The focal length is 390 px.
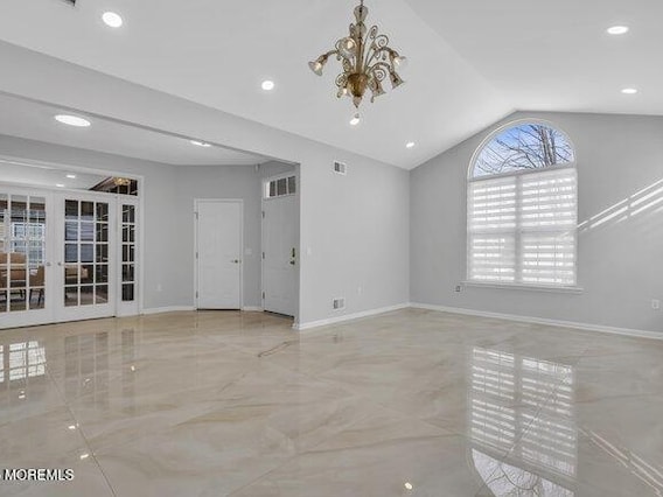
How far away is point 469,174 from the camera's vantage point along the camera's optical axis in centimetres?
694

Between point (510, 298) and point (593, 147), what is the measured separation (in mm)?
2570

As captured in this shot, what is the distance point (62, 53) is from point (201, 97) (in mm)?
1271

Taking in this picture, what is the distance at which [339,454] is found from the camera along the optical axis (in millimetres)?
2253

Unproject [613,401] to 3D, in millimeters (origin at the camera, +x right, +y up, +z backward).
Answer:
(2215, -1206, -3067)

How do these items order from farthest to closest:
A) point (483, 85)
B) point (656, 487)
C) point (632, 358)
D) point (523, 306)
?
point (523, 306)
point (483, 85)
point (632, 358)
point (656, 487)

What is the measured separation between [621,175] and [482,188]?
1952mm

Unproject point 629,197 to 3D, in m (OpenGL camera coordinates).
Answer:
(4.15, 0.71, -5.43)

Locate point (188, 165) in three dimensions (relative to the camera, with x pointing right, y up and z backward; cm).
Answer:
(-272, 159, -730)

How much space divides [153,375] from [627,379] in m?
4.39

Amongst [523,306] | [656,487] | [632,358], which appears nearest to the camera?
[656,487]

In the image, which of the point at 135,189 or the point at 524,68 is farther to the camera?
the point at 135,189

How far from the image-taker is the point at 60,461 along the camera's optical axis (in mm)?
2159

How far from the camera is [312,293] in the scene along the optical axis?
5.80 m

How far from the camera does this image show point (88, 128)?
512 cm

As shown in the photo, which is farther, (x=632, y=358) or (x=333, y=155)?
(x=333, y=155)

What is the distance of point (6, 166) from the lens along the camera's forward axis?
5.49 m

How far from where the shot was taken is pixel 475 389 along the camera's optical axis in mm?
3313

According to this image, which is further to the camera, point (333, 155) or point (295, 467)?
point (333, 155)

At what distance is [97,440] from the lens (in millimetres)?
2385

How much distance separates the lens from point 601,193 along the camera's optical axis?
5.65 meters

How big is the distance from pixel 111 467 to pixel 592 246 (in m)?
6.31

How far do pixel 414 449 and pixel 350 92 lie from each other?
243 centimetres
